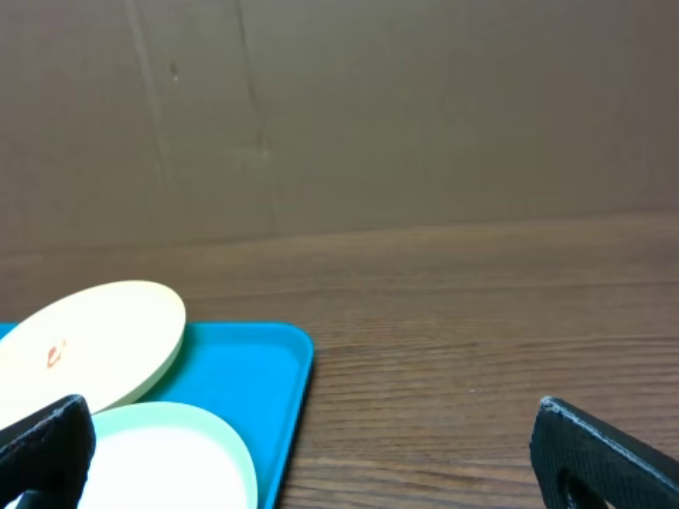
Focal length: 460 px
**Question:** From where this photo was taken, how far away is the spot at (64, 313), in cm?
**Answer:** Its depth is about 45 cm.

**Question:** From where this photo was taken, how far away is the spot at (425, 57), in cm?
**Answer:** Its depth is about 53 cm.

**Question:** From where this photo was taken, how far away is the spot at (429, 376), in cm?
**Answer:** Its depth is about 36 cm.

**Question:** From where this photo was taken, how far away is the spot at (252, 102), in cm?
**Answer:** Its depth is about 57 cm.

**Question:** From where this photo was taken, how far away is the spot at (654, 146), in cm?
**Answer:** Its depth is about 55 cm.

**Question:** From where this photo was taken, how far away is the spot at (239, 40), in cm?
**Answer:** Its depth is about 54 cm.

